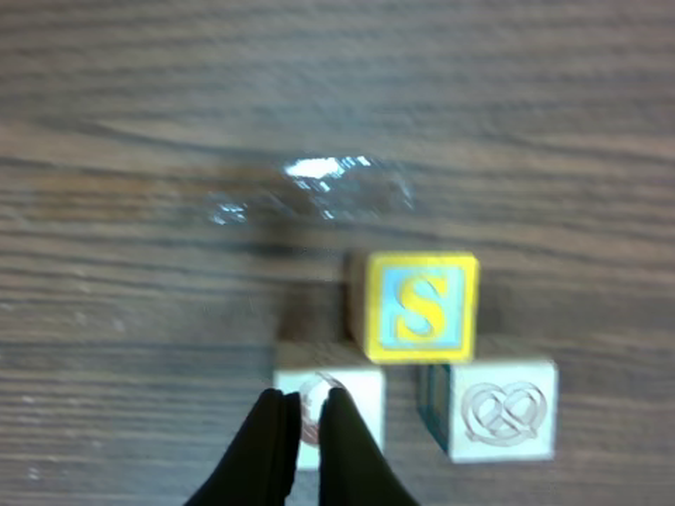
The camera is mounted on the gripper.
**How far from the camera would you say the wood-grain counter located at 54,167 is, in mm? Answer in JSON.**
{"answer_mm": 140}

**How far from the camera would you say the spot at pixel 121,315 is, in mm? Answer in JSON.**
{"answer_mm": 147}

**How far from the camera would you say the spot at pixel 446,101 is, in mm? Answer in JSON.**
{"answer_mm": 155}

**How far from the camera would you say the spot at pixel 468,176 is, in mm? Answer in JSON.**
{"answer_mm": 158}

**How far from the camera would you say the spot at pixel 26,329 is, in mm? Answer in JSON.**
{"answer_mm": 143}

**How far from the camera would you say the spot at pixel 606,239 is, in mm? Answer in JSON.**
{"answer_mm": 167}

